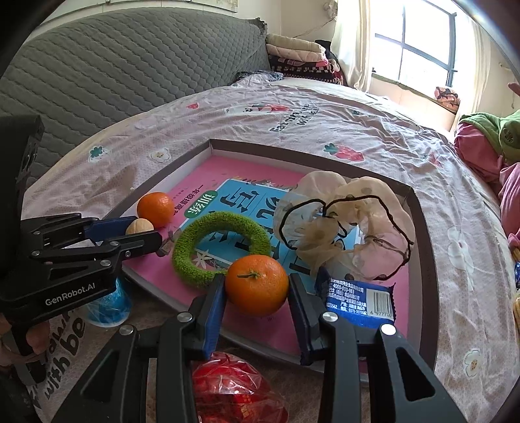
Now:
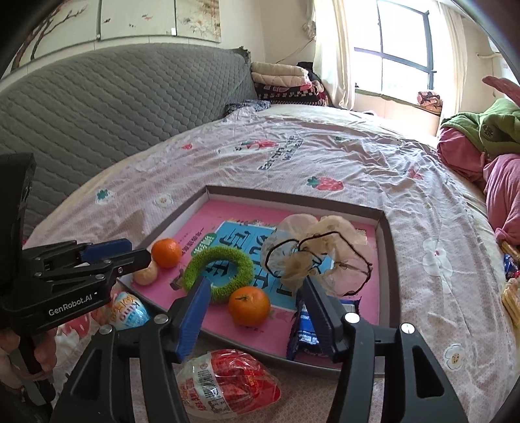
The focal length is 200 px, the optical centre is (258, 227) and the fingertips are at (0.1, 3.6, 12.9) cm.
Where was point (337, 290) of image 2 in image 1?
[366, 272]
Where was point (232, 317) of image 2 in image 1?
[232, 303]
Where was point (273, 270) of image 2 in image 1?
[287, 239]
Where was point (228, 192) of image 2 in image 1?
[235, 148]
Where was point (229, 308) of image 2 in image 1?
[227, 290]
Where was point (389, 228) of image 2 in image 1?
[419, 206]
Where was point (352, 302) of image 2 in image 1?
[385, 289]
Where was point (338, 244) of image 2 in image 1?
[373, 213]
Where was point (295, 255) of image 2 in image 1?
[318, 222]
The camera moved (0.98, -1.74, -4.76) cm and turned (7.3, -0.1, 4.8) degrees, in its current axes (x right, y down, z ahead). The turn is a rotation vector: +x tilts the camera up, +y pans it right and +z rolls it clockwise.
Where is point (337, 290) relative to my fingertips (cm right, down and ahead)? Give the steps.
Same point in image 1: (366, 272)
Lens distortion: too large to triangulate
Depth by eye ≈ 17.6 cm
Right of the camera ≈ 7.7 cm
Down from the camera ≈ 6.0 cm
Offset = (right, down, depth) − fingertips = (7.7, 6.0, 17.6) − (0.1, 3.6, 12.9) = (7.6, 2.4, 4.7) cm
Would the fingertips close on that exact spot? no
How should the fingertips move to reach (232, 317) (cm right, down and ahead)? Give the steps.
Same point in image 1: (232, 303)
Lens distortion: too large to triangulate
Depth by eye ≈ 16.6 cm
Right of the camera ≈ -2.3 cm
Down from the camera ≈ 8.0 cm
Offset = (right, down, depth) − fingertips = (-2.3, 8.0, 16.6) − (0.1, 3.6, 12.9) = (-2.4, 4.4, 3.7) cm
Would the fingertips close on that exact spot? no
